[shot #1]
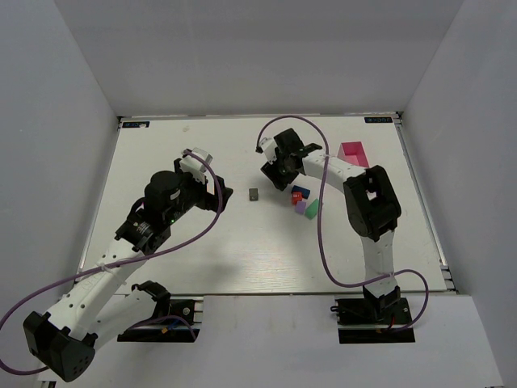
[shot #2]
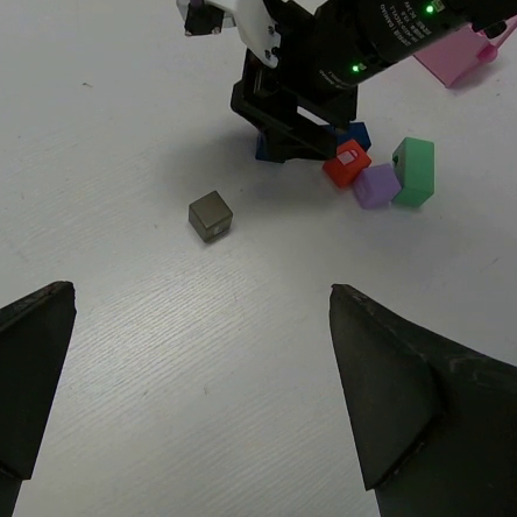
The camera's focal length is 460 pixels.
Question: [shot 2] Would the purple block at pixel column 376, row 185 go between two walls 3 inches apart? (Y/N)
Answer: Y.

